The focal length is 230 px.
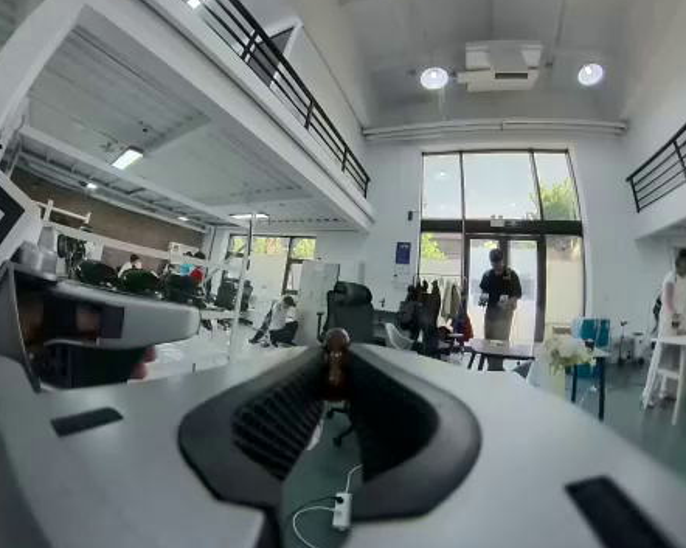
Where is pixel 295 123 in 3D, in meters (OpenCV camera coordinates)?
(-0.510, -1.603, 2.154)

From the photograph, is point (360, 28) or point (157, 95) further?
point (360, 28)

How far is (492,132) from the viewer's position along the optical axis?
4.08m

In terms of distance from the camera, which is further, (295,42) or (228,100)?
(295,42)

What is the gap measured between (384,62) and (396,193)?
9.532 ft

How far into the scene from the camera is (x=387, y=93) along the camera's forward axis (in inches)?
178.38

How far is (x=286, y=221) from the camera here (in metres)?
5.98

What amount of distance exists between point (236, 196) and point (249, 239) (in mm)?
2645

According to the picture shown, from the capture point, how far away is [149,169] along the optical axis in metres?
3.13

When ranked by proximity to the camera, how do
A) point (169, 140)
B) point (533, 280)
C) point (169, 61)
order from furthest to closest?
point (533, 280) → point (169, 140) → point (169, 61)

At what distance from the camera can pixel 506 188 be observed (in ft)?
13.85

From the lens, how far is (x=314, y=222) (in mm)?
5656

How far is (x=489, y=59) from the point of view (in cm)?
259.4

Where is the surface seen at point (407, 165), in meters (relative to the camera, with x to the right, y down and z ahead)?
(1.520, -2.476, 4.938)

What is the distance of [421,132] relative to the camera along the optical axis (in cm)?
449.2

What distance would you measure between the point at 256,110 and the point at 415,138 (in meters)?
4.36

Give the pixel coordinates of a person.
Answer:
[500, 289]

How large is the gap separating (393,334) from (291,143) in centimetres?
227.9
